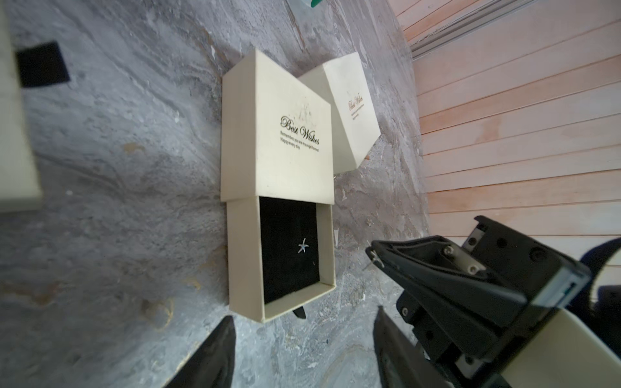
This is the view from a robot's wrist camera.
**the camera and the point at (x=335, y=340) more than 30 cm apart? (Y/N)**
N

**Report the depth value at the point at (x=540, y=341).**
11.2 cm

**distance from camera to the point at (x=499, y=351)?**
11.9 cm

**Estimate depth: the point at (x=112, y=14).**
10.3 cm

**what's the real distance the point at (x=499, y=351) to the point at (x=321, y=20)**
32.0 cm

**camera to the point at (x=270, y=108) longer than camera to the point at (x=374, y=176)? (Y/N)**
N

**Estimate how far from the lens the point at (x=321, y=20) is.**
25.6 cm

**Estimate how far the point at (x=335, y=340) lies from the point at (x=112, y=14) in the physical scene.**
26.8 cm

